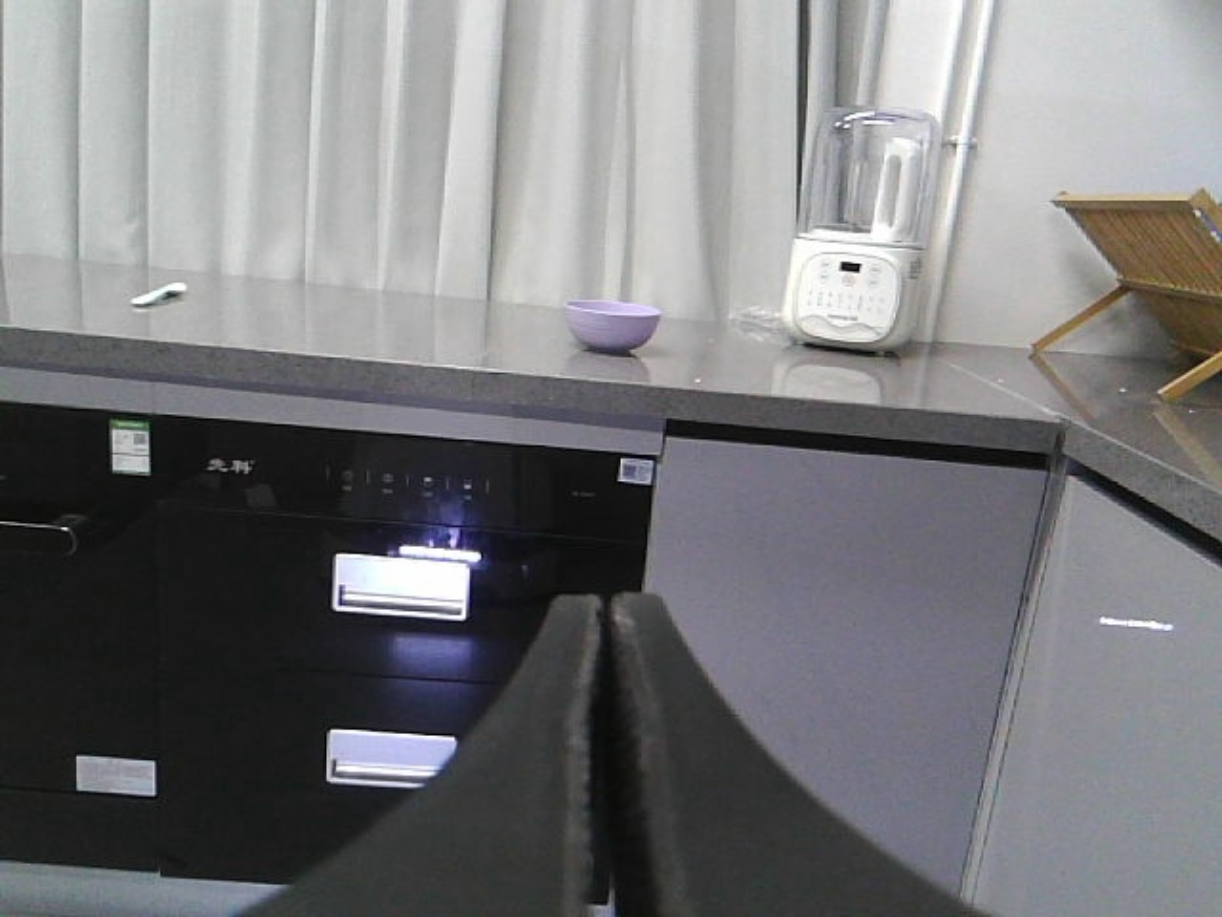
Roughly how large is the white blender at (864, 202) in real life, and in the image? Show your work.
Real span ~ 35.8 cm
Edges: (846, 346), (877, 109)
Span in pixels = sqrt((877 - 846)**2 + (346 - 109)**2) = 239 px
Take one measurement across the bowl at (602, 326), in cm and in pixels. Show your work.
Real span ~ 11.4 cm
Edges: (569, 326), (655, 326)
Span in pixels = 655 - 569 = 86 px
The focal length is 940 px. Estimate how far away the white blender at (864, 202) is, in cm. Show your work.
Depth = focal length * real span / span in pixels = 940 * 35.8 / 239 = 140.8 cm
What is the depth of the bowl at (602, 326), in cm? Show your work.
Depth = focal length * real span / span in pixels = 940 * 11.4 / 86 = 124.6 cm
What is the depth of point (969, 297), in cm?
168.6
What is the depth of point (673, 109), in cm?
163.7
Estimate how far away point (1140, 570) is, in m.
0.950
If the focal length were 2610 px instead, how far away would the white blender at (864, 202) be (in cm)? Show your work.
Depth = focal length * real span / span in pixels = 2610 * 35.8 / 239 = 391.0 cm
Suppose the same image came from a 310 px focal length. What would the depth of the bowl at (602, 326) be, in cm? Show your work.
Depth = focal length * real span / span in pixels = 310 * 11.4 / 86 = 41.1 cm
